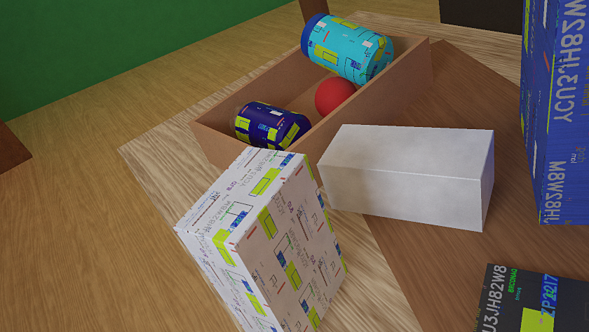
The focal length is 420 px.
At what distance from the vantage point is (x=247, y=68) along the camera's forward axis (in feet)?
9.348

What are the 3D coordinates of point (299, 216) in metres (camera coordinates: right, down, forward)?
(0.004, 0.040, 0.328)

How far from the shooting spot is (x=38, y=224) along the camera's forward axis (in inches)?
82.51

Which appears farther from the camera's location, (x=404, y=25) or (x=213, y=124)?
(x=404, y=25)

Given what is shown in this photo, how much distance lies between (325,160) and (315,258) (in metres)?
0.125

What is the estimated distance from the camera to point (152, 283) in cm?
154.9

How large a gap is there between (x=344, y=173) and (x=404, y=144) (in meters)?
0.068

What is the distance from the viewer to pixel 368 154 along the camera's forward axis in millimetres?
432

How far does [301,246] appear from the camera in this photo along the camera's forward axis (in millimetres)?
336

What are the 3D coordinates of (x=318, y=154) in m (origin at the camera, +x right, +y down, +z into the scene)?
(0.029, -0.014, 0.502)

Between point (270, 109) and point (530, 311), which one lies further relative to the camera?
point (270, 109)

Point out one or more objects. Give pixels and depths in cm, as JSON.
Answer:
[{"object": "jar", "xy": [267, 125], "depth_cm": 54.4}, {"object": "box", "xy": [411, 173], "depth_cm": 39.2}]

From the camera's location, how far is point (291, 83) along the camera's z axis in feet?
2.285

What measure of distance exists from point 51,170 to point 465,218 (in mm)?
2667

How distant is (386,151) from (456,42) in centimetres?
38.4

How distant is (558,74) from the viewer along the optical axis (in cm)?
29.3

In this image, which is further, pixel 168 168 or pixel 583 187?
pixel 168 168

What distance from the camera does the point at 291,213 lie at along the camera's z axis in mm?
317
